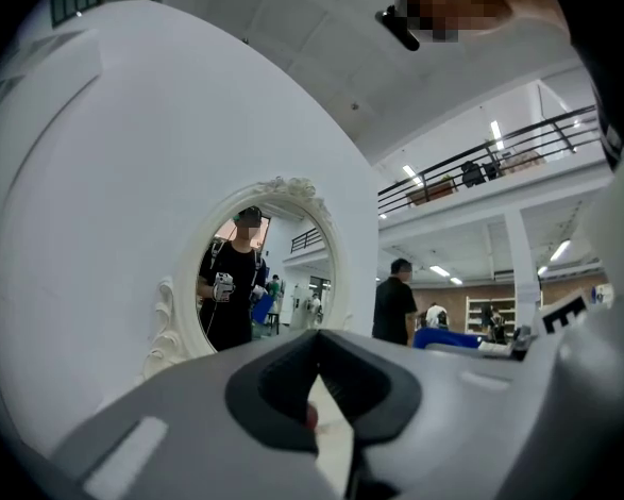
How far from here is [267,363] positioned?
6.3cm

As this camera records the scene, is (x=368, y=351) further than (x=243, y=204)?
No

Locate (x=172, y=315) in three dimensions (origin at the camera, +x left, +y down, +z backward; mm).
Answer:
(344, 162, -308)

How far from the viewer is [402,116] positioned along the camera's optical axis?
9.021 feet

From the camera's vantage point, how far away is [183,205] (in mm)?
362

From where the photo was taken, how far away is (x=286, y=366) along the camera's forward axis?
71 millimetres

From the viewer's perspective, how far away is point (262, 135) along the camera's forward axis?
1.753ft

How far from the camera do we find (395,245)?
302.9cm

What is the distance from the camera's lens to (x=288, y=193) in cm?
51.9

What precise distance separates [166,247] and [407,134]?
441.2 cm

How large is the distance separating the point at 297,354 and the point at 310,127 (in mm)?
915

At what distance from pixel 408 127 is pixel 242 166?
4.161 m

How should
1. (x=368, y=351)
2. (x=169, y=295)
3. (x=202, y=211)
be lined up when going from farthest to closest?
1. (x=202, y=211)
2. (x=169, y=295)
3. (x=368, y=351)

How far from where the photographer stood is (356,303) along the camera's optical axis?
64.3 centimetres

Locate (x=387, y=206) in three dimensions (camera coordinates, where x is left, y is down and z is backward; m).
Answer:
(-1.696, -0.972, -3.349)

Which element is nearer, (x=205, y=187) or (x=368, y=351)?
(x=368, y=351)

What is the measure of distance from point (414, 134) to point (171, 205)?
4.372m

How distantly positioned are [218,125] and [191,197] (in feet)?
1.037

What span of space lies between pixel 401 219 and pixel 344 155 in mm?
2324

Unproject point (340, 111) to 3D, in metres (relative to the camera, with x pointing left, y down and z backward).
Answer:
(-0.719, -3.523, -3.287)

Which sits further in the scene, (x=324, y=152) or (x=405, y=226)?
(x=405, y=226)

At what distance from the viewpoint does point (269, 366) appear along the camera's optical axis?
0.061 m

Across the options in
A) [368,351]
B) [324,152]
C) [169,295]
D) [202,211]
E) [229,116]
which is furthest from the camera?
[324,152]
